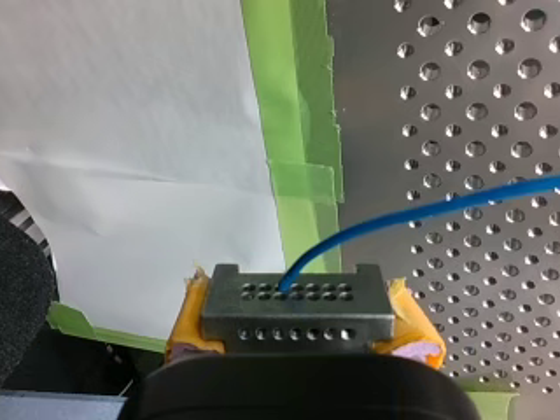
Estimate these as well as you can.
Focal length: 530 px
### depth of point (261, 182)
In cm, please.
31.9

### At what distance from the camera does point (364, 123) appear? In cm, please.
26.5

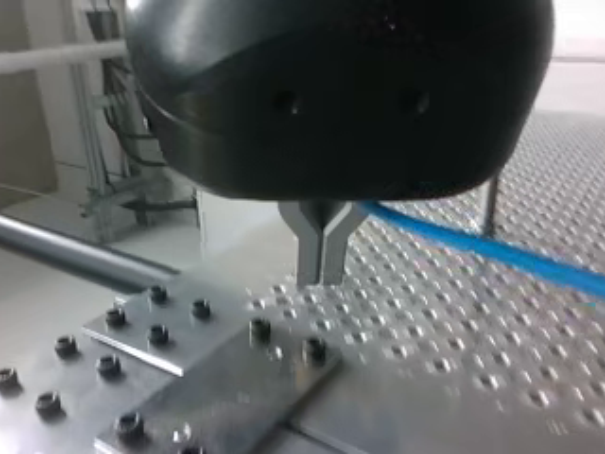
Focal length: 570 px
### depth of point (573, 86)
In cm, please.
118.5

### At what distance from the camera does point (602, 57) appear? In cm, please.
114.5

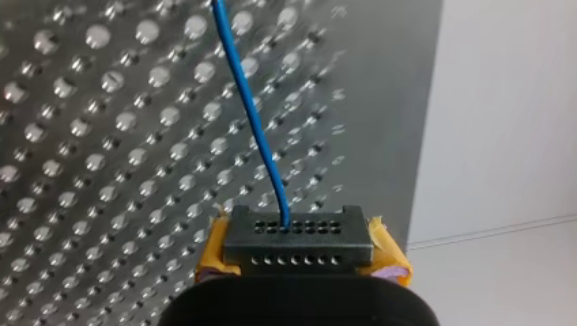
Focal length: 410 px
### depth of point (361, 311)
In cm, please.
7.4

### At what distance from the camera does point (407, 237) appear? In cm, please.
27.4

